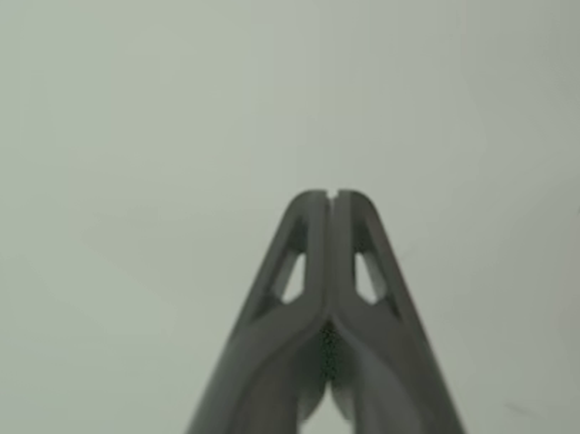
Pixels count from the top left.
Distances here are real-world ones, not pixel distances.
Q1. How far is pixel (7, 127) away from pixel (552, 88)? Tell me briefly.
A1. Straight-line distance, pixel (7, 127) to pixel (552, 88): 46.4 centimetres.

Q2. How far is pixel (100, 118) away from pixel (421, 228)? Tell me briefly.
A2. Straight-line distance, pixel (100, 118) to pixel (421, 228): 30.5 centimetres.

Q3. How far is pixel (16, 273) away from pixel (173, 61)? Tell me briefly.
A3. Straight-line distance, pixel (16, 273) to pixel (173, 61): 27.1 centimetres.

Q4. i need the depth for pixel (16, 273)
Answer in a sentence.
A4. Pixel (16, 273) lies at roughly 67.9 centimetres from the camera.

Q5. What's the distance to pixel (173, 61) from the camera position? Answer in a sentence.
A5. Pixel (173, 61) sits 56.1 centimetres from the camera.

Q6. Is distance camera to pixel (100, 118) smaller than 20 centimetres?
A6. Nope.

